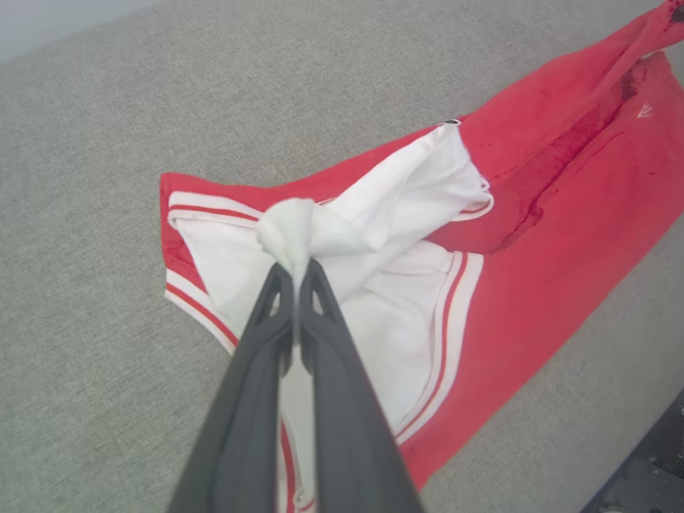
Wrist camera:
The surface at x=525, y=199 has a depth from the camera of 25.4 cm.
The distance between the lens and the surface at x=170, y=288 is 19.2 cm.
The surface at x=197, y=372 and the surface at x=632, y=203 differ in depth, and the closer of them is the surface at x=197, y=372.
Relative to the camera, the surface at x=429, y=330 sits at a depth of 20.2 cm.
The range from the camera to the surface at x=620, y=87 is 30.2 cm.
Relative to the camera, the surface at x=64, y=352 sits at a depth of 17.4 cm.
